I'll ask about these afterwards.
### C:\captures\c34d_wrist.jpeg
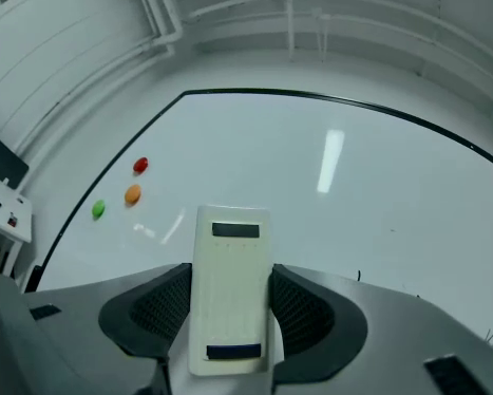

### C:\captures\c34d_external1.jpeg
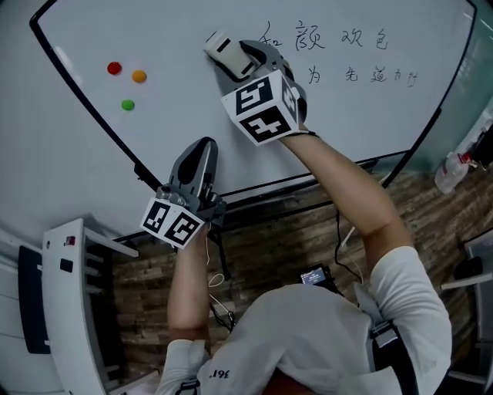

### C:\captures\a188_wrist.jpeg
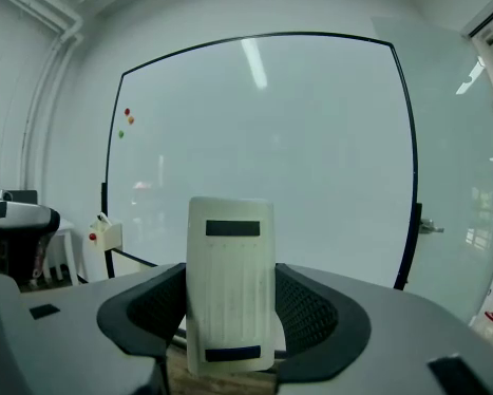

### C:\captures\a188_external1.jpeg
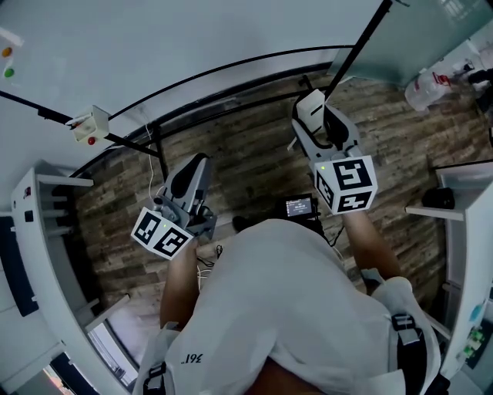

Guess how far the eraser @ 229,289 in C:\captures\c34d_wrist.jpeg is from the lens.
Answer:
Depth: 88 mm.
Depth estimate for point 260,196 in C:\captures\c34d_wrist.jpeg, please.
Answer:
I'd estimate 166 mm.
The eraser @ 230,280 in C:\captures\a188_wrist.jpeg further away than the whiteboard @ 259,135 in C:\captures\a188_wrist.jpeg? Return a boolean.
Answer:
false
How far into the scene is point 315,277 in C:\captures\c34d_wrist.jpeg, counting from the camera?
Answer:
Looks like 72 mm.
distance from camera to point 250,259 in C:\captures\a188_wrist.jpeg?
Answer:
I'd say 99 mm.
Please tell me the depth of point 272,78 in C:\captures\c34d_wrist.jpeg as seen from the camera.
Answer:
961 mm from the camera.
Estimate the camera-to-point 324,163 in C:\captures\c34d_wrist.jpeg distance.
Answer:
Around 169 mm.
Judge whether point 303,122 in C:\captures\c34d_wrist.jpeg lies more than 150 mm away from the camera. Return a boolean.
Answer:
true
